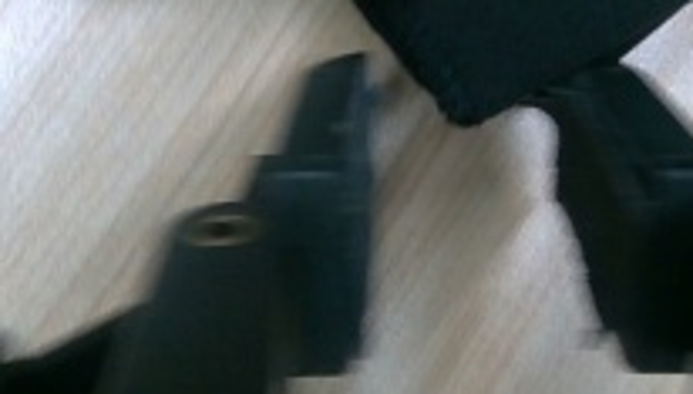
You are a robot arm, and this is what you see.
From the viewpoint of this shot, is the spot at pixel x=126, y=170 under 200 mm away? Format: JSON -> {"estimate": true}
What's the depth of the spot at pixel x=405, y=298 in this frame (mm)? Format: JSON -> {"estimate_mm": 116}
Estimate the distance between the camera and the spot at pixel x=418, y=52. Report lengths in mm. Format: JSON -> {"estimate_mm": 87}
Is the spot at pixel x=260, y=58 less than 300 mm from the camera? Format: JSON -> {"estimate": true}
